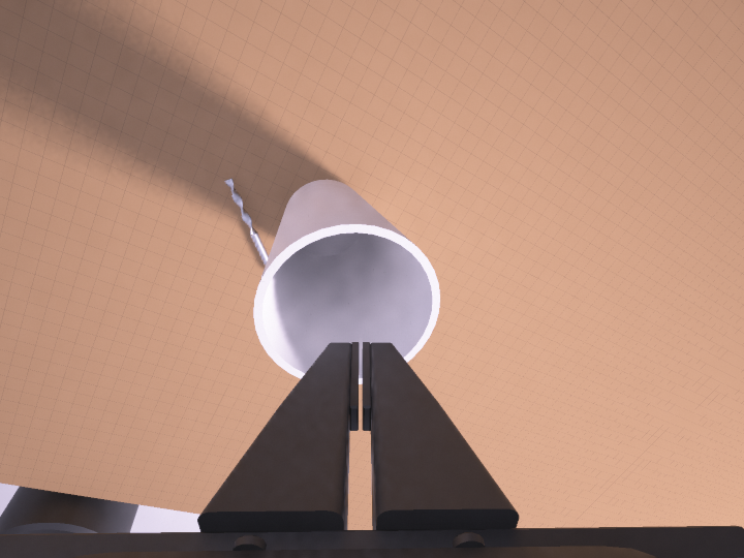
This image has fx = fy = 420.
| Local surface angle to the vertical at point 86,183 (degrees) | 90 |
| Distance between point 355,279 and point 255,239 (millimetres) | 63 |
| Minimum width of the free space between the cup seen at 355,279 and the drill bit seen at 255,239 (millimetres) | 14 |
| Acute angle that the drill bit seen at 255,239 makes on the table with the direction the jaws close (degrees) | 73 |
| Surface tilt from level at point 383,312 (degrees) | 84 |
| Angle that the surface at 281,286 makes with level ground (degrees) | 84 |
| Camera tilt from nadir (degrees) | 29 |
